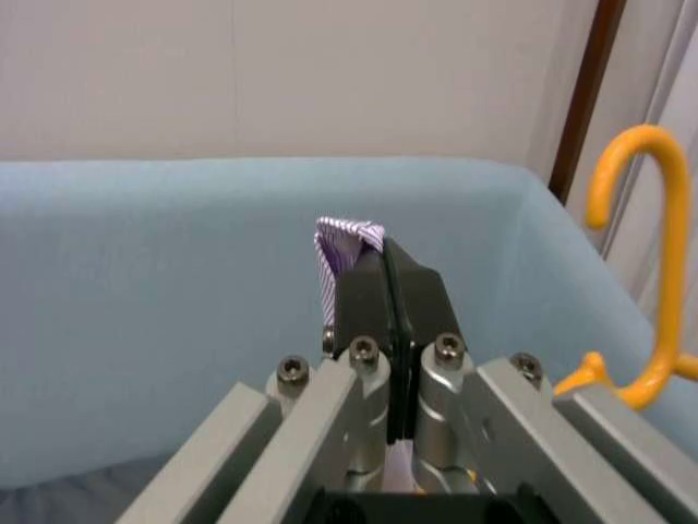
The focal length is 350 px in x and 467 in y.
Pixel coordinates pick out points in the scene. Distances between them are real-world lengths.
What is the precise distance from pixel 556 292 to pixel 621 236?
52.0 cm

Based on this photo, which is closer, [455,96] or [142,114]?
[142,114]

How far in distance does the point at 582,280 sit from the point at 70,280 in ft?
2.81

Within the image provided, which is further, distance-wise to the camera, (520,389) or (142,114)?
(142,114)

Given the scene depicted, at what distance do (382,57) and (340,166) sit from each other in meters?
0.18

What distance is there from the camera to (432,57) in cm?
72.6

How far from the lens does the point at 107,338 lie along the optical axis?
0.56 metres

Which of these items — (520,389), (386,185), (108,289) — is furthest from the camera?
(386,185)

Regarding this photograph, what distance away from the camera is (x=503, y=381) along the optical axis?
2.93 inches

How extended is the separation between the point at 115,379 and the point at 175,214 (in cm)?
23.2

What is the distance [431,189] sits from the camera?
0.70 meters

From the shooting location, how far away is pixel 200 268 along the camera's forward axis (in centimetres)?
57.7

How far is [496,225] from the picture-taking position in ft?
2.50

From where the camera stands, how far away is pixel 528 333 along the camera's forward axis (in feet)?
2.48

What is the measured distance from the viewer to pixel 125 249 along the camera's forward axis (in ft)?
1.74

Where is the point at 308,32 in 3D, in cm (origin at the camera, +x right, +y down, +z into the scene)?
(-6.4, -30.8, 62.8)

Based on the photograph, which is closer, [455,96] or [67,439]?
[67,439]

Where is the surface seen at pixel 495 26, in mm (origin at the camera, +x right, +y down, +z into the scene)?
(323, -380, 752)

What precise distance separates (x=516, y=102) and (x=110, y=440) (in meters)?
0.99

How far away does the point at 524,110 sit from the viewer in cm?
85.7

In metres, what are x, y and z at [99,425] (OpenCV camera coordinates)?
(-0.409, 0.201, 0.592)

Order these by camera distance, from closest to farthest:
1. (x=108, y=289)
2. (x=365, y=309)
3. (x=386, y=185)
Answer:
(x=365, y=309)
(x=108, y=289)
(x=386, y=185)

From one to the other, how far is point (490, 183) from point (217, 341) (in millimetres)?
590
